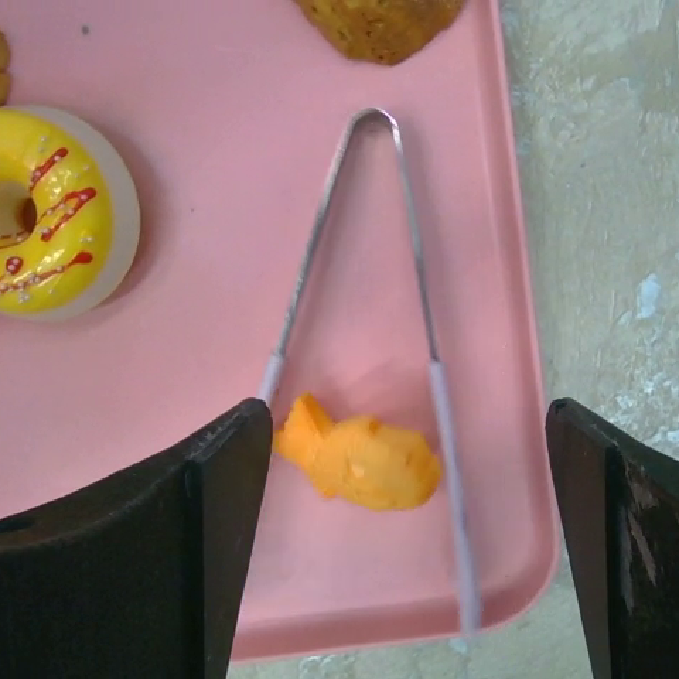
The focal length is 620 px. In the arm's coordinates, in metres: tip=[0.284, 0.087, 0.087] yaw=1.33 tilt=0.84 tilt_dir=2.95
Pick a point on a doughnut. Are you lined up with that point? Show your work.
Doughnut: at (21, 191)
Going straight down, the gripper lands at: (420, 379)
Error right in the image ≈ -0.127 m
Error up in the image ≈ 0.063 m
Image right, in the arm's axes = (cos(yaw), sin(yaw)) = (cos(1.33), sin(1.33)) = (0.238, 0.971)
Image up, in the arm's axes = (-sin(yaw), cos(yaw)) = (-0.971, 0.238)
Move = error right × image right + error up × image up = -0.127 × (0.238, 0.971) + 0.063 × (-0.971, 0.238) = (-0.091, -0.108) m
Target = tip + move = (0.284, 0.087) + (-0.091, -0.108) = (0.193, -0.021) m
Distance to move = √((-0.091)² + (-0.108)²) = 0.141 m
Lined up (within 0.02 m)? 0.141 ≥ 0.02, so no
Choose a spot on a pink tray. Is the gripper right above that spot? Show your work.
Pink tray: at (217, 91)
Going straight down, the gripper lands at: (420, 379)
Error right in the image ≈ -0.069 m
Error up in the image ≈ 0.099 m
Image right, in the arm's axes = (cos(yaw), sin(yaw)) = (cos(1.33), sin(1.33)) = (0.238, 0.971)
Image up, in the arm's axes = (-sin(yaw), cos(yaw)) = (-0.971, 0.238)
Move = error right × image right + error up × image up = -0.069 × (0.238, 0.971) + 0.099 × (-0.971, 0.238) = (-0.113, -0.043) m
Target = tip + move = (0.284, 0.087) + (-0.113, -0.043) = (0.171, 0.044) m
Distance to move = √((-0.113)² + (-0.043)²) = 0.121 m
Lined up (within 0.02 m)? 0.121 ≥ 0.02, so no
